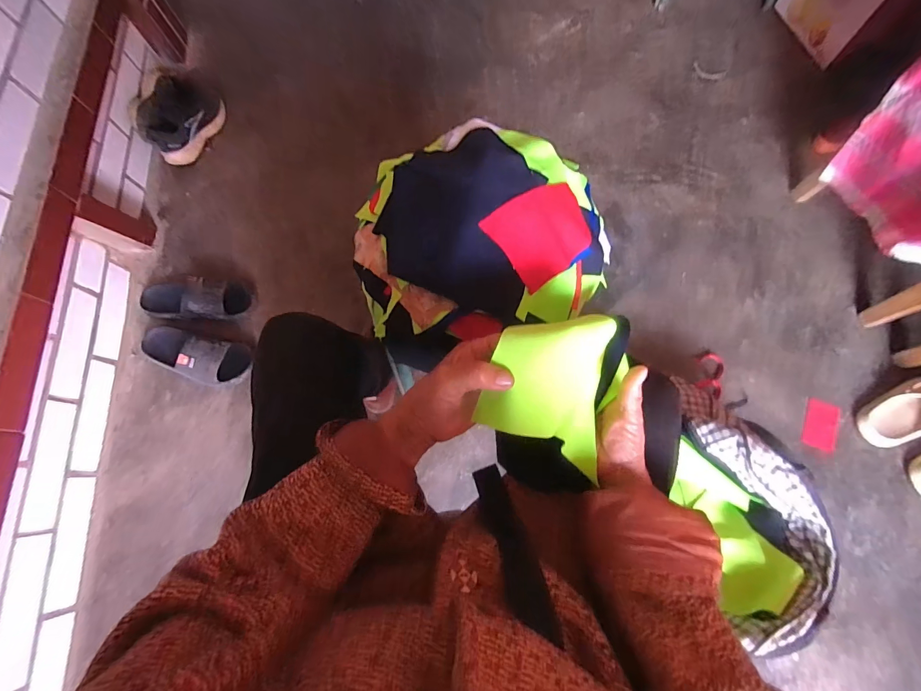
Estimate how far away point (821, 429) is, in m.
0.829
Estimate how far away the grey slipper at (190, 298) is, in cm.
93.5
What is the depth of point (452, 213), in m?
0.424
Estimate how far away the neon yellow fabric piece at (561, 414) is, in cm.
35.8
